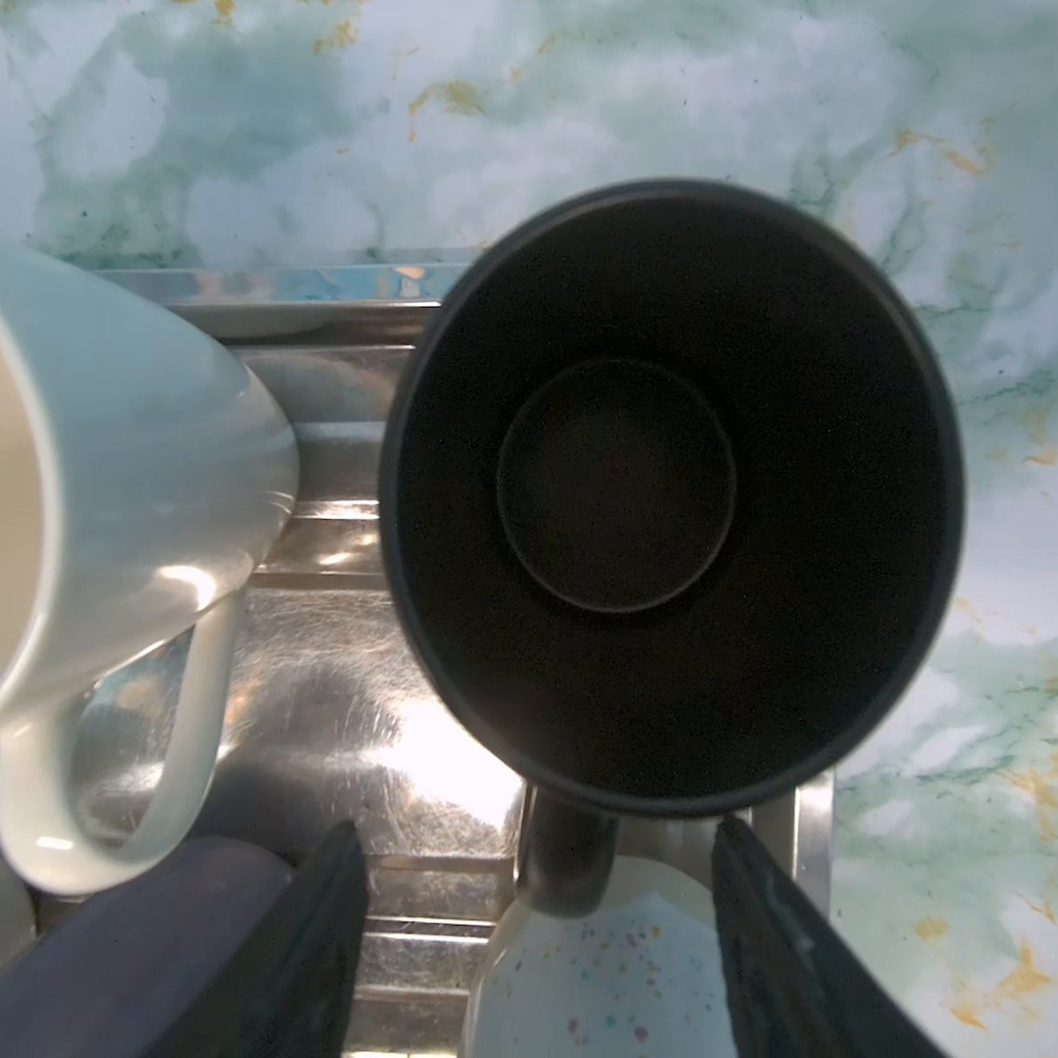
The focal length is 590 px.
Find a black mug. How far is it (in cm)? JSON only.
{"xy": [674, 479], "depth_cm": 17.2}
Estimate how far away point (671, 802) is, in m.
0.082
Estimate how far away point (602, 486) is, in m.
0.173
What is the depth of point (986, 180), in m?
0.168
